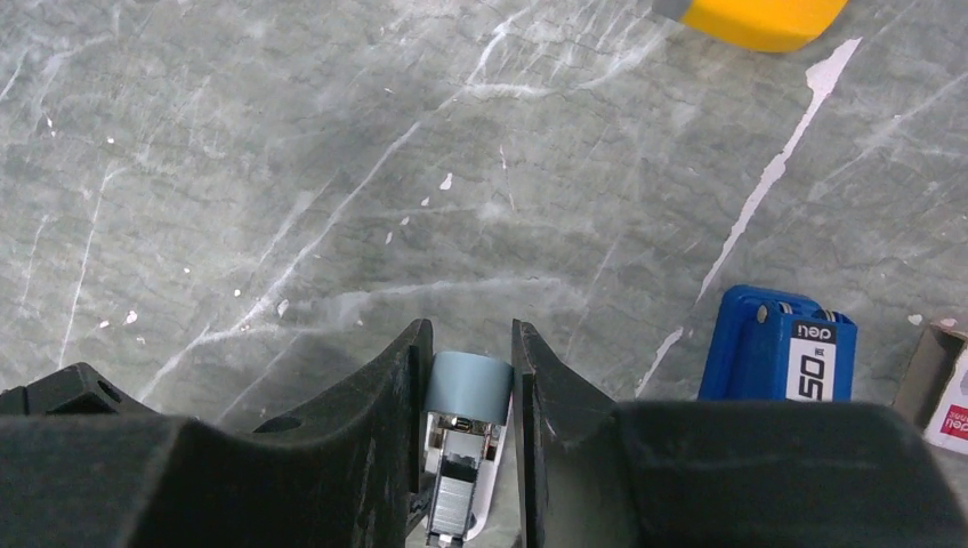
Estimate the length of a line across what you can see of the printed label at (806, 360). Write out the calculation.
True size ≈ 1.3 cm
Edge pixels: (789, 359), (834, 363)
Apparent size = √((834 − 789)² + (363 − 359)²) = 45 px
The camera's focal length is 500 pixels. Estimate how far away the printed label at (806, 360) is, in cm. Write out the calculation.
Depth = focal length × true size ÷ apparent size = 500 × 1.3 ÷ 45 = 14.4 cm
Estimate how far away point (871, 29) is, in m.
0.164
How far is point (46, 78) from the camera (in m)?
0.195
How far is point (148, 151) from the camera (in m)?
0.195
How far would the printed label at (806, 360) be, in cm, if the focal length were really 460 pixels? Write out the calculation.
Depth = focal length × true size ÷ apparent size = 460 × 1.3 ÷ 45 = 13.3 cm
